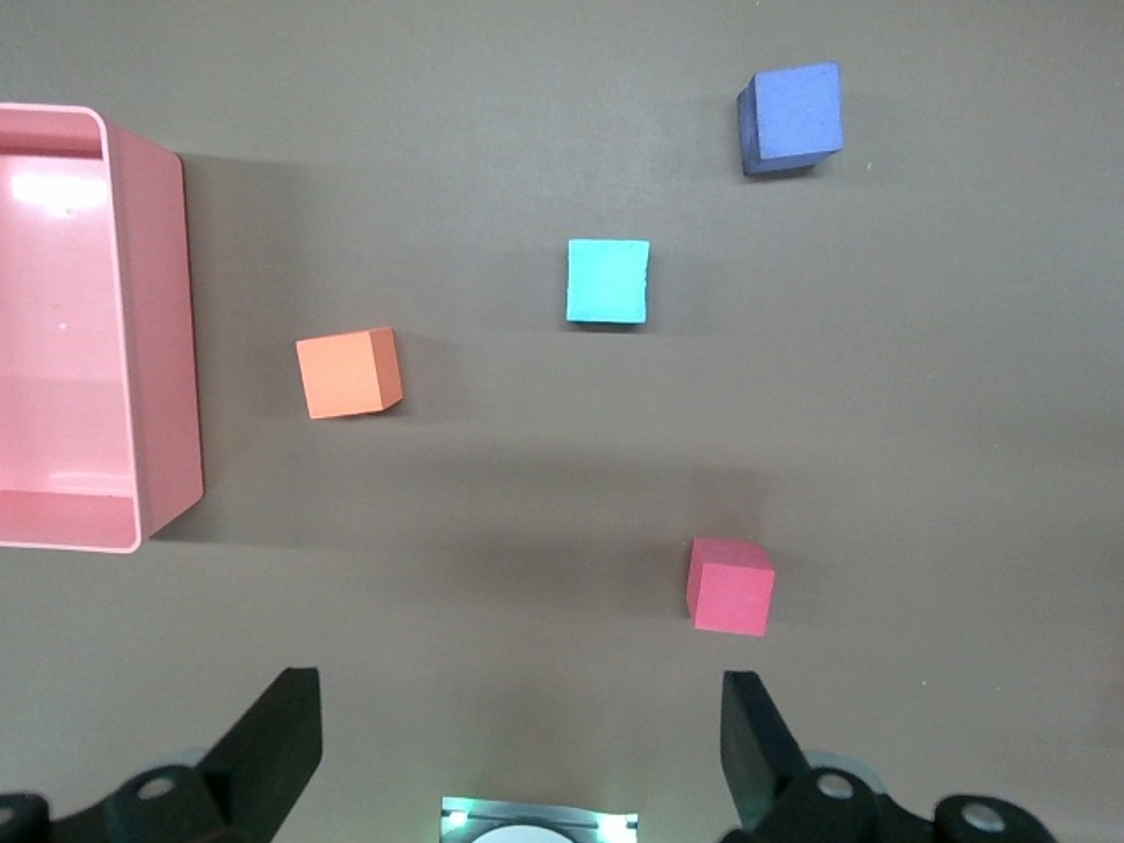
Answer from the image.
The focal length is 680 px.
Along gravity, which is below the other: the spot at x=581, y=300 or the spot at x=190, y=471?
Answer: the spot at x=190, y=471
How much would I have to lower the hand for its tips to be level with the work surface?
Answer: 16.9 inches
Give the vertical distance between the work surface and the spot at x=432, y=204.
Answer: 0.0 inches
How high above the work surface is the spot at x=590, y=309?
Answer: 2.1 inches
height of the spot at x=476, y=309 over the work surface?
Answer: 0.0 inches
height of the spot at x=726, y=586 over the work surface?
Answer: 2.1 inches
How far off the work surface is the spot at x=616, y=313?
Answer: 2.1 inches
